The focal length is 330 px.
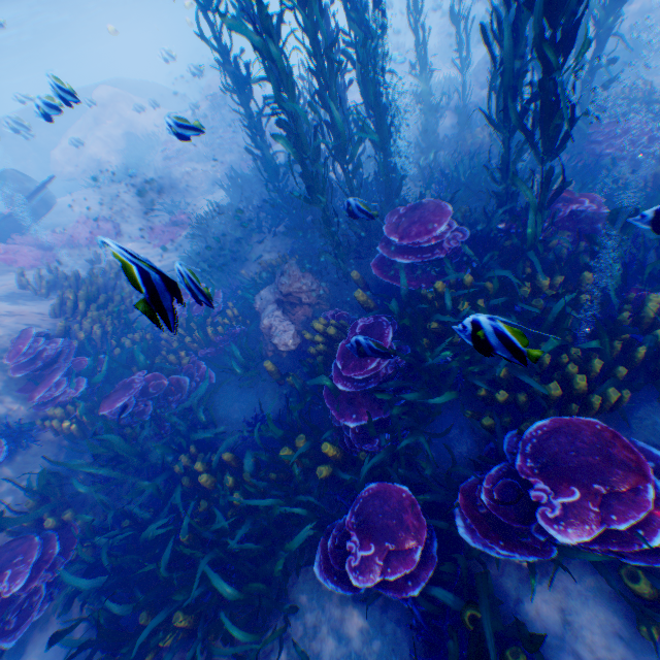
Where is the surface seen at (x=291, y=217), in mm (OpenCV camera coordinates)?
(-1062, -3101, 9062)

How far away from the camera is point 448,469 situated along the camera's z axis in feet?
12.7

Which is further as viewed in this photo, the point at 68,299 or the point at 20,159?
the point at 20,159

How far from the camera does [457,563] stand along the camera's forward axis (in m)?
3.49

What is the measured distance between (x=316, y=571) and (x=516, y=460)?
256cm

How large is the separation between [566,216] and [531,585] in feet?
16.6

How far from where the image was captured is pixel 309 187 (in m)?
5.73

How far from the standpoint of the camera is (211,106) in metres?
20.4

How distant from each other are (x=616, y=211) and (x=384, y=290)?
3.36m

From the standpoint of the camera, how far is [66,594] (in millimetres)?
4438

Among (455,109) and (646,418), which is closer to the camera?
(646,418)

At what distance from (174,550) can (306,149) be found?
6.20 metres

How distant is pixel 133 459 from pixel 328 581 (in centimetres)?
393

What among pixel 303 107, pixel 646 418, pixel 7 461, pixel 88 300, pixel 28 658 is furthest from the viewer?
pixel 88 300

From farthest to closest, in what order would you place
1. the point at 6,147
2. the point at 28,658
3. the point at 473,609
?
the point at 6,147, the point at 28,658, the point at 473,609

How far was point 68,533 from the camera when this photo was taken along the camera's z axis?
16.8ft

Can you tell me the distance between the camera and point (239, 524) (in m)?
4.30

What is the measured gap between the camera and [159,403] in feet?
21.6

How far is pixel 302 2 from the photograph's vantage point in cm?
458

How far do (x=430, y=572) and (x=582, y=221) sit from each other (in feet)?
17.4

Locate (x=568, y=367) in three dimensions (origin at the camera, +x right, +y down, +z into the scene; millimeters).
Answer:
(2604, 411, 3600)

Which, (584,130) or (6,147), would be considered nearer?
(584,130)

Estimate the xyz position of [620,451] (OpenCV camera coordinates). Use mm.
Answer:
(2582, 1078, 2936)
